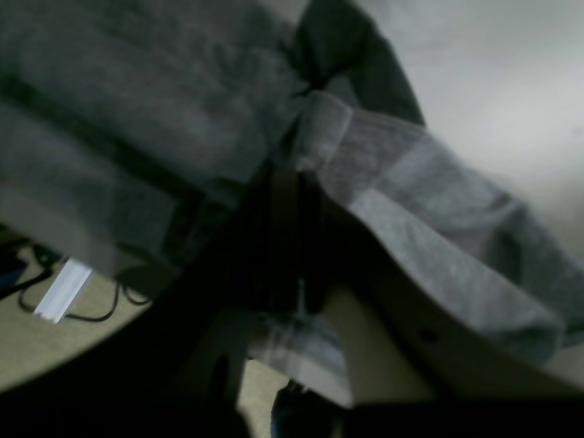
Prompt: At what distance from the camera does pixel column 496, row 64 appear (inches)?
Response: about 9.1 inches

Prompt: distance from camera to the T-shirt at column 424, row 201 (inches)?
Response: about 8.0 inches

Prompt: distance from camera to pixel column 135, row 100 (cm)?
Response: about 16.2 centimeters

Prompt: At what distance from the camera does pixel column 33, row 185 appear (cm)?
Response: about 16.6 centimeters

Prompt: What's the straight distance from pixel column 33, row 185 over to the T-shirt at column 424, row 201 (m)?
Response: about 0.213 meters

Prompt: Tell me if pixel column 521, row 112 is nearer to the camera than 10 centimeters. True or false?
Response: false

